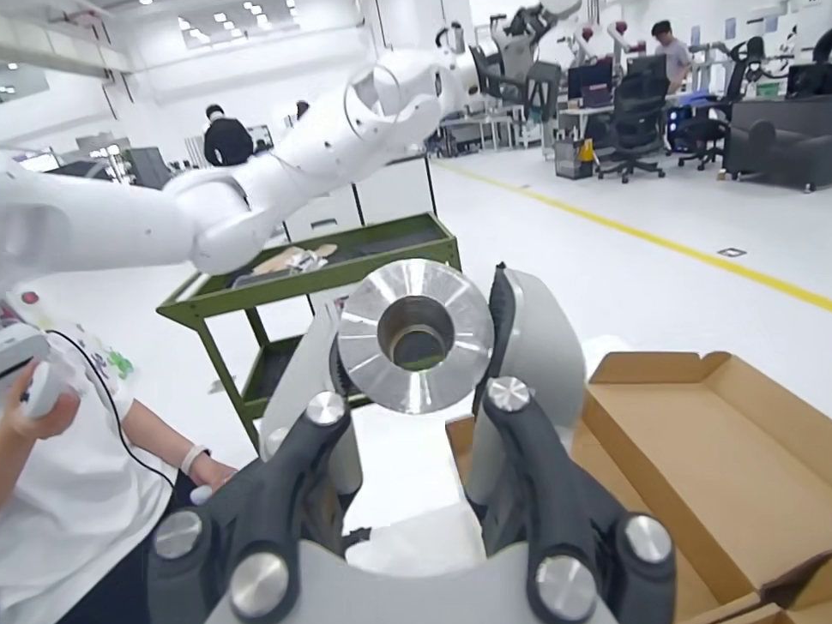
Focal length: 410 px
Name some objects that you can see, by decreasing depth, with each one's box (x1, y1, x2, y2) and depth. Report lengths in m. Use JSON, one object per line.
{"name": "black computer monitor", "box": [568, 61, 612, 99], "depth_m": 4.536}
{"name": "black office chair", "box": [588, 71, 668, 184], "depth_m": 4.091}
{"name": "black office chair", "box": [671, 37, 765, 171], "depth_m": 3.984}
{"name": "white cabinet", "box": [285, 154, 436, 242], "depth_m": 1.909}
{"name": "green utility cart", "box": [157, 213, 461, 442], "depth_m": 1.214}

